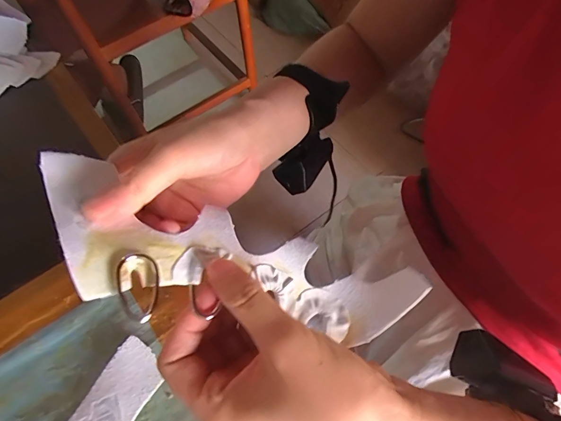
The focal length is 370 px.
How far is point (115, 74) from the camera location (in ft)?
3.37

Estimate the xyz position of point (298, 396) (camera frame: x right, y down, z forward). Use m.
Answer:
(0.008, 0.078, 0.154)

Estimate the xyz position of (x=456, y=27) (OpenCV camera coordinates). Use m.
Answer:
(0.120, -0.125, 0.250)

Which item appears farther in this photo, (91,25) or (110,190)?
(91,25)

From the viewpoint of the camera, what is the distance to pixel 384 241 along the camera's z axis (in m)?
0.39

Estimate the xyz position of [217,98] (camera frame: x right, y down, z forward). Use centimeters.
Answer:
(-20.4, -36.4, 119.0)

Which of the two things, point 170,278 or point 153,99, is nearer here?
point 170,278

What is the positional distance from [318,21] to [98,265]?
1.50 meters

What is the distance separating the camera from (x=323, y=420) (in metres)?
0.15

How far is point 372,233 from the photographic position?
0.41 meters

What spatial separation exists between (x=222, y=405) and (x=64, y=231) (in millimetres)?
112

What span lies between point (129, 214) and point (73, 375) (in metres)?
0.14

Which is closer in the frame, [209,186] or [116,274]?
[116,274]

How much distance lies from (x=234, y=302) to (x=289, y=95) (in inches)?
6.83

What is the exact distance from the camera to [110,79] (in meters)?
1.02

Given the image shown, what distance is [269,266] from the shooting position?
0.687 ft

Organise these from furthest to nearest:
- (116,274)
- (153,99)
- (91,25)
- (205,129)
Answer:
(153,99) → (91,25) → (205,129) → (116,274)

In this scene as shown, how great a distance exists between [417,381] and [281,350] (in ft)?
0.83

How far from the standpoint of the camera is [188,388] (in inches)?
6.74

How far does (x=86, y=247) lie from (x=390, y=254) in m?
0.30

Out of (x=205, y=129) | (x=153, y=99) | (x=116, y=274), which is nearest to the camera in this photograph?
(x=116, y=274)

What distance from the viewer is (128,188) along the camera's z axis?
7.74 inches

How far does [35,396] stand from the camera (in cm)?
24.5
